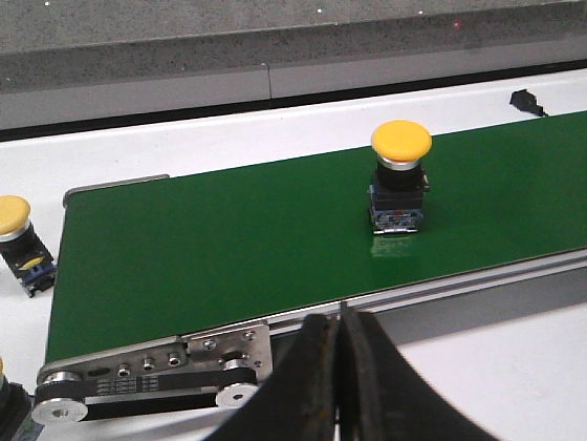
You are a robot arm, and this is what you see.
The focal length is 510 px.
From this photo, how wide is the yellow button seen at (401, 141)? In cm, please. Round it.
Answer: about 4 cm
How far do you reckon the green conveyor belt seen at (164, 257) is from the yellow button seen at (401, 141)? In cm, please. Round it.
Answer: about 18 cm
